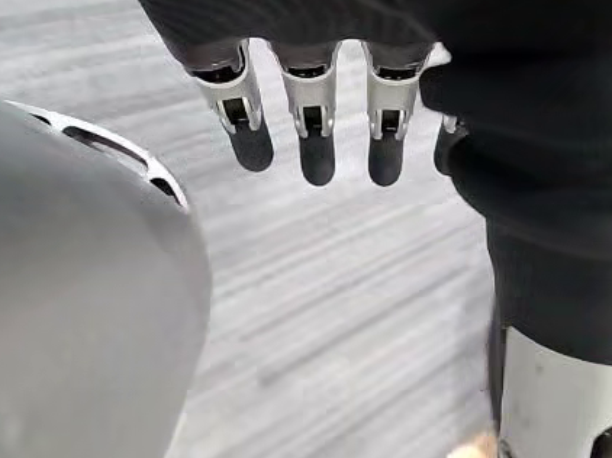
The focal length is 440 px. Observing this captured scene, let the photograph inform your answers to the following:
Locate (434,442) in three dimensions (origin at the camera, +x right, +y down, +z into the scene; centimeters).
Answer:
(20.6, 34.4, 65.6)

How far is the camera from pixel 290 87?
15.9 cm

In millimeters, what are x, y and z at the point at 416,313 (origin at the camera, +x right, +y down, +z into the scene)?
(180, 136, 686)

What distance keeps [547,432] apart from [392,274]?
0.619 meters

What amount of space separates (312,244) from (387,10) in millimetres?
587

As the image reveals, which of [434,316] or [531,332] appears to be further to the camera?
[434,316]

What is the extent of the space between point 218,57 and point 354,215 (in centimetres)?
58.0

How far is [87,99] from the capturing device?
0.609 m

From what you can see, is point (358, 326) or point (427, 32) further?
point (358, 326)

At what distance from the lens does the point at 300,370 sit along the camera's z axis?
2.026 feet

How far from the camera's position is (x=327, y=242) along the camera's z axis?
0.665 m

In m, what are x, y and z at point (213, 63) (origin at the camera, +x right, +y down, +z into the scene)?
(-0.022, -0.040, 0.119)

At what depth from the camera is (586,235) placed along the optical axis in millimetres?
56

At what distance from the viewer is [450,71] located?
7.0cm

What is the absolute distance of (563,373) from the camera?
0.070 metres

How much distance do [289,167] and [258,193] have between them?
0.062 m

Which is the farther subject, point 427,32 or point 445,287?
point 445,287

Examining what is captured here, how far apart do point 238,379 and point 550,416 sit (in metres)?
0.561

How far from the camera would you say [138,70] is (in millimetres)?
633

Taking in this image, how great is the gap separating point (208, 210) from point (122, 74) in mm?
195

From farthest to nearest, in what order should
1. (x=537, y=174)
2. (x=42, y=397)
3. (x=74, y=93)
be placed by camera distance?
(x=74, y=93)
(x=42, y=397)
(x=537, y=174)

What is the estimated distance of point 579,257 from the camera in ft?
0.197

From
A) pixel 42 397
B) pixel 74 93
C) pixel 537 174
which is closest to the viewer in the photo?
pixel 537 174
